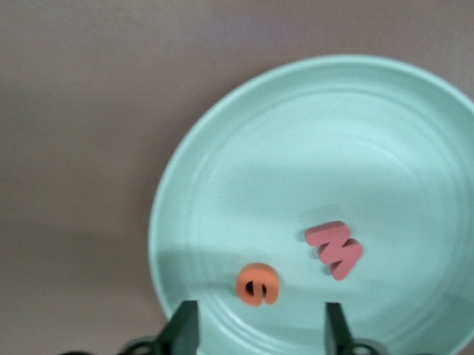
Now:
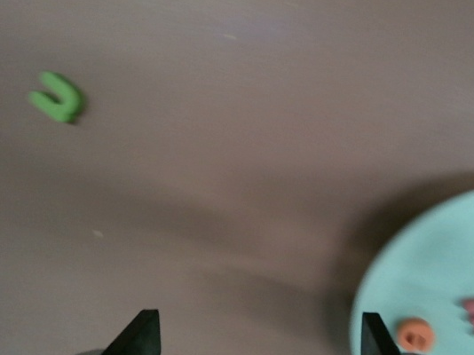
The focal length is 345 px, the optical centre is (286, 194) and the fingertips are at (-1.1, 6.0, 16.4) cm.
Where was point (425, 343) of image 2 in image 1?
[270, 290]
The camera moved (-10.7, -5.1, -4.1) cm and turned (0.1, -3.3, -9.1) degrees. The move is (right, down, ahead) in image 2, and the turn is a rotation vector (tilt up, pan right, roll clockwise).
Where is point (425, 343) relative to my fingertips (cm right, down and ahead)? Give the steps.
Match in image 1: (270, 290)
Lens distortion: small
With the camera's turn undone = (270, 290) rotated by (-0.1, 3.3, 9.1) degrees = (275, 288)
Parallax in x = 275 − 425 = -150 px
Pixels from centre = 275 − 286 = -11 px
Depth = (focal length × move right − pixels from centre × move ahead) ÷ parallax = (345 × (-10.7) − (-11) × (-4.1)) ÷ (-150) = (-3691.5 − 45.1) ÷ (-150) = -3736.6 ÷ (-150) = 24.9 cm
Right of the camera ≈ 10.2 cm
Down from the camera ≈ 10.8 cm
Offset = (right, down, depth) − fingertips = (10.2, 10.8, 24.9) − (-1.1, 6.0, 16.4) = (11.3, 4.8, 8.5) cm
Would closing now pinch that exact spot? no
